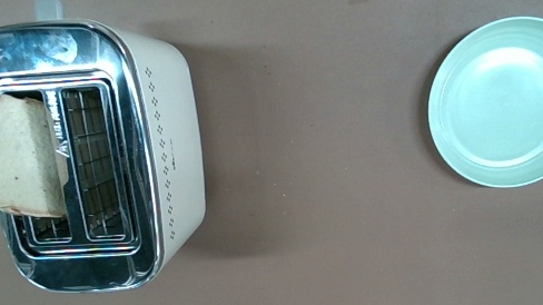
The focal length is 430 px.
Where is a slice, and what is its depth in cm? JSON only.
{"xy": [8, 160], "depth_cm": 35.8}
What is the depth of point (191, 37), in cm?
52.8
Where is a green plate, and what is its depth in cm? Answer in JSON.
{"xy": [514, 94], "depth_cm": 52.5}
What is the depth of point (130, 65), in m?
0.367
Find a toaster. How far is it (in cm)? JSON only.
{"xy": [114, 88], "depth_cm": 36.7}
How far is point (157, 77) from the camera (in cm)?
41.5
